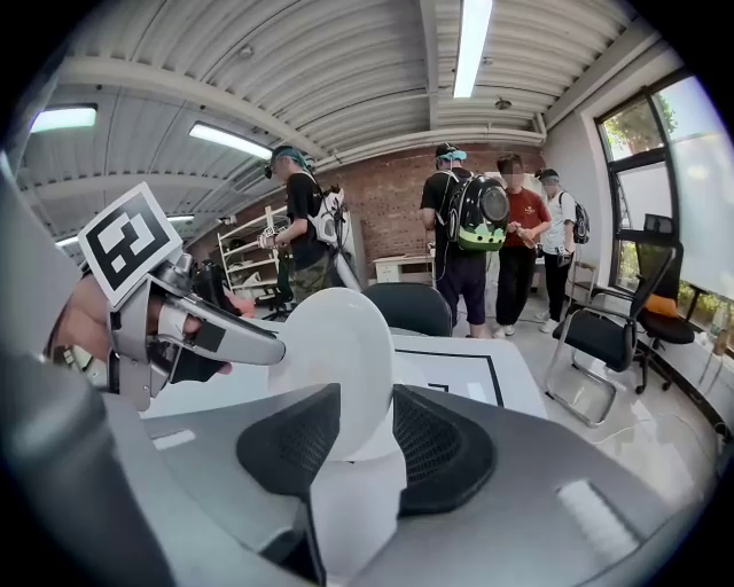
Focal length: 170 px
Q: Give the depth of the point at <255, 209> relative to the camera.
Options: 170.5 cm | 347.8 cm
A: 347.8 cm
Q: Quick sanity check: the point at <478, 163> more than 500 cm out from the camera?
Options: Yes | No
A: No
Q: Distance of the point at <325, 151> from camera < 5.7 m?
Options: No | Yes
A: Yes
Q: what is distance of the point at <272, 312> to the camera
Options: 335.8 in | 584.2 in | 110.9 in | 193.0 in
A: 110.9 in
